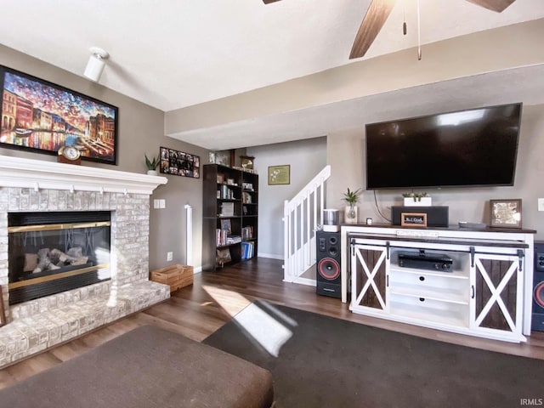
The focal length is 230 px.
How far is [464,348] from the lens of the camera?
1840 mm

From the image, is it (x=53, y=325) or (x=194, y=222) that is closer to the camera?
(x=53, y=325)

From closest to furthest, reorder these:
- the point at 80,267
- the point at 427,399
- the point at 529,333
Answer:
the point at 427,399, the point at 529,333, the point at 80,267

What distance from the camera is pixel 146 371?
0.95 m

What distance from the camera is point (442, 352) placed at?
179 cm

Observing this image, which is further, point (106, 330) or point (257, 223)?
point (257, 223)

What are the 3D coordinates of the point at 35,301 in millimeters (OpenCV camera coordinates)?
(-2150, 884, 2100)

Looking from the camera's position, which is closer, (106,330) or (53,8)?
(53,8)

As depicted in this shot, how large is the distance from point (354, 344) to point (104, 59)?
334 cm

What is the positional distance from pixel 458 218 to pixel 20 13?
14.0 ft

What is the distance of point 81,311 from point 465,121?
399cm

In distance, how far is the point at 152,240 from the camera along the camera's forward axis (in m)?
3.20

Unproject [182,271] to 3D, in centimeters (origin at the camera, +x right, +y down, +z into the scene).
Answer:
(-123, 92, 316)

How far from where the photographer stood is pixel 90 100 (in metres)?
2.53

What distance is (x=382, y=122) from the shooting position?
2.51 metres

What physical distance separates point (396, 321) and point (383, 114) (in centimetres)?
219

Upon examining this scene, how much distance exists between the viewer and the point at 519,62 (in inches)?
67.1

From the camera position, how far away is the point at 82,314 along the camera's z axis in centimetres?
203

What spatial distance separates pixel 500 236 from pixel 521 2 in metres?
1.74

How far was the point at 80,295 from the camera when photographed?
2373mm

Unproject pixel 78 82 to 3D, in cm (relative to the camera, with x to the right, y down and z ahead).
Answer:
(-205, -128, 245)

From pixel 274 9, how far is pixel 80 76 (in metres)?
2.23

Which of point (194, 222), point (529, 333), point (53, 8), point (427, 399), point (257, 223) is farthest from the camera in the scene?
point (257, 223)
